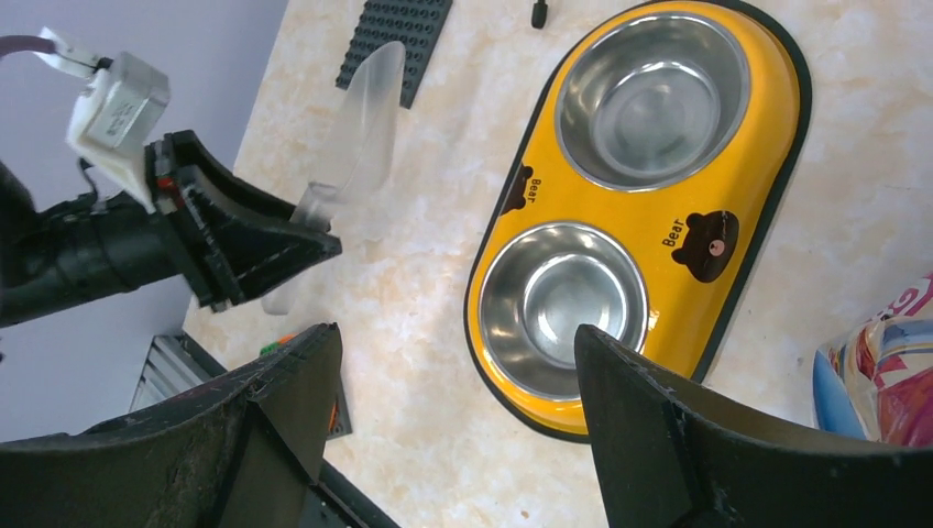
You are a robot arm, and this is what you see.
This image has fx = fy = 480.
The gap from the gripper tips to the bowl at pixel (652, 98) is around 327 millimeters.
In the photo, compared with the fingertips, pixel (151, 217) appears higher.
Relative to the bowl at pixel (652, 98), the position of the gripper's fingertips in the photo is lower.
